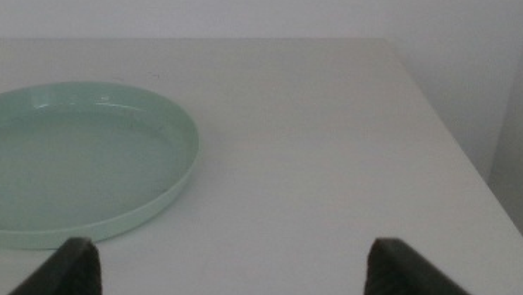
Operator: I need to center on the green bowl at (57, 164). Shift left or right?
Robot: Left.
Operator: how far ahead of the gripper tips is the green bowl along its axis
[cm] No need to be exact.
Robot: 30 cm.
